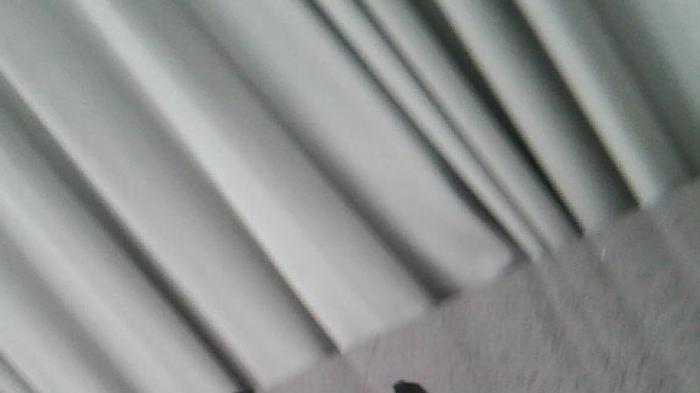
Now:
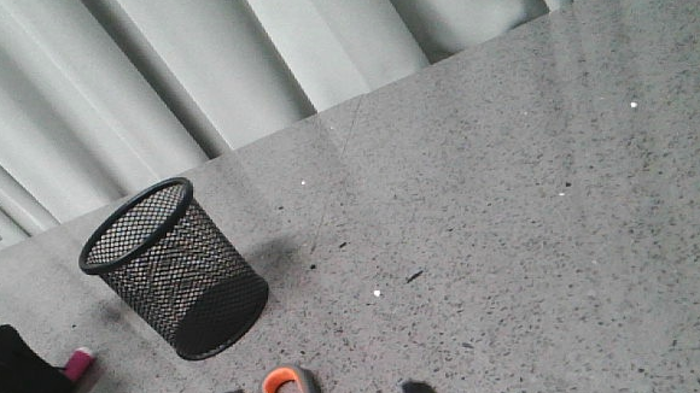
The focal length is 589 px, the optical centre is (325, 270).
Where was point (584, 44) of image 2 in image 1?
[561, 282]
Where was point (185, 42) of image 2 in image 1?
[227, 297]
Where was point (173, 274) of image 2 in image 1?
out of view
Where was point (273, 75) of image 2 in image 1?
[301, 319]
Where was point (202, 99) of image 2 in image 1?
[239, 342]
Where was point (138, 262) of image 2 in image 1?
out of view
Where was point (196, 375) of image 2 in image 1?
out of view
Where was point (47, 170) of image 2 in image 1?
out of view
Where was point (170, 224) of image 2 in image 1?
out of view
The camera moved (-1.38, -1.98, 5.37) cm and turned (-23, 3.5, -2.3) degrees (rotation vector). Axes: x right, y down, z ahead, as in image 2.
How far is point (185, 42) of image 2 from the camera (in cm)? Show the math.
Same point in image 1: (227, 297)
Lens distortion: small
Without the rotation = (227, 297) rotated by (23, -3.5, 2.3) degrees = (185, 45)
Parallax in y = 45 - 42 = 3 px, too small to triangulate
Depth by eye ≈ 60.6 cm
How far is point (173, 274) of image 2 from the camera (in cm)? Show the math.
Same point in image 1: out of view, so can't triangulate
Depth by eye ≈ 38.2 cm
